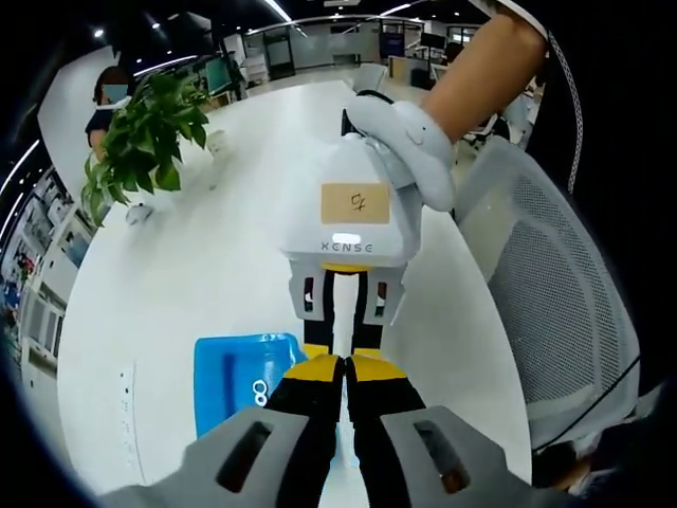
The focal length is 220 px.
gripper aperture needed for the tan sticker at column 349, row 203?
about 1.5 centimetres

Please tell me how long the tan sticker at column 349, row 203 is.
about 2.5 centimetres

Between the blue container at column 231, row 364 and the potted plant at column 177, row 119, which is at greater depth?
the potted plant

